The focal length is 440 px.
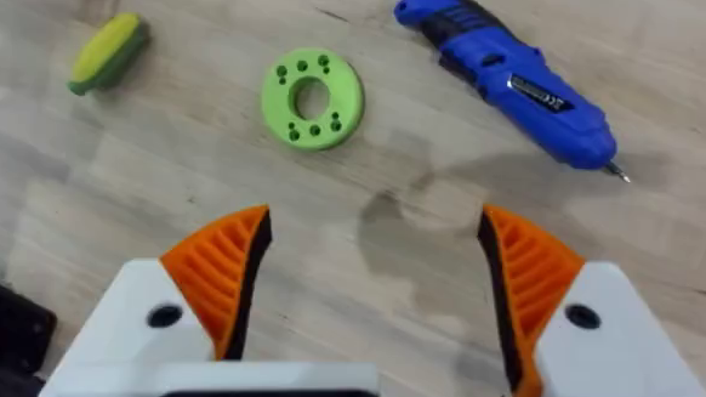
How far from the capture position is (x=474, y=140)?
386mm

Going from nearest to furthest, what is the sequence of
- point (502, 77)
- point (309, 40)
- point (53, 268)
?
1. point (502, 77)
2. point (309, 40)
3. point (53, 268)

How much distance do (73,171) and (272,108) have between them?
0.752 feet

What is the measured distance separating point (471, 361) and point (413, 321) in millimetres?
63

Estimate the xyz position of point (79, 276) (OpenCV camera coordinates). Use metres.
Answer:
(-0.282, 0.080, 0.466)

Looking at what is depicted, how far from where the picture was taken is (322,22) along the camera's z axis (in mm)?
402

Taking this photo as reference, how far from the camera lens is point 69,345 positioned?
0.473m

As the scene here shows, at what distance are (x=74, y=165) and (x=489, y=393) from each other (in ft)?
1.514

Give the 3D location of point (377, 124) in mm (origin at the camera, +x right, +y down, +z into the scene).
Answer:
(23, -67, 400)

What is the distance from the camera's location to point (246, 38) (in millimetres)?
416

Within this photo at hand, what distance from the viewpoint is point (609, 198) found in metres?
0.370

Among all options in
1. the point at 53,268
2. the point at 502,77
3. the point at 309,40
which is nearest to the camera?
the point at 502,77

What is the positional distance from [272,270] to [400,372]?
15.3 cm

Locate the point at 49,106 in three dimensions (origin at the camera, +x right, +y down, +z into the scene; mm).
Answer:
(-311, -95, 459)

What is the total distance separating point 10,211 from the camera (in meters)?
0.476

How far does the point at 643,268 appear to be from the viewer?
1.213 ft

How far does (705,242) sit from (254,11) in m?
0.439

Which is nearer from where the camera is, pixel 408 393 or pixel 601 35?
pixel 601 35

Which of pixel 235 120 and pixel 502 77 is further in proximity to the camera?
pixel 235 120

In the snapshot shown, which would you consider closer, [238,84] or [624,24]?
[624,24]

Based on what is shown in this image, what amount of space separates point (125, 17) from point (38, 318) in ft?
1.032

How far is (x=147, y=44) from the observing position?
0.435m

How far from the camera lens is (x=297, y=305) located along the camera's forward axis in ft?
1.397
